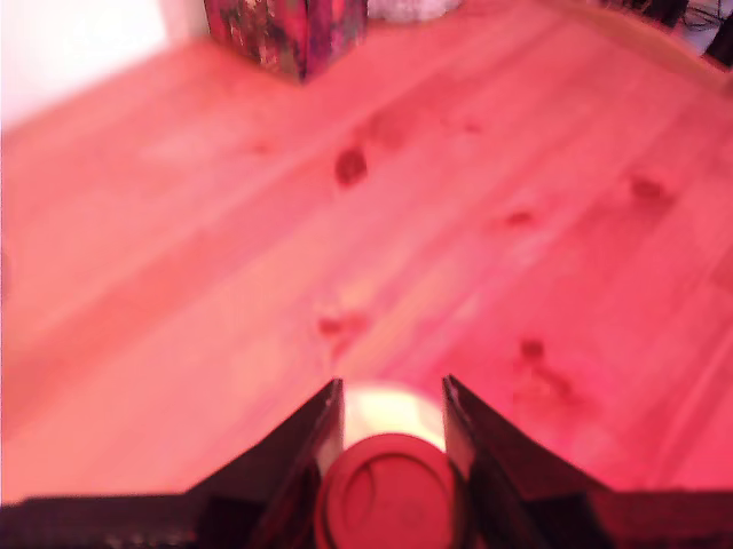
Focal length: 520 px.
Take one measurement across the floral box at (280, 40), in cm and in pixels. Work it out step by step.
Physical size ≈ 13.5 cm
Edges: (217, 40), (359, 40)
Apparent size = 359 - 217 = 142 px
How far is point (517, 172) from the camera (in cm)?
41.9
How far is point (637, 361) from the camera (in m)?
0.331
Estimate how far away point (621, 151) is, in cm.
43.5
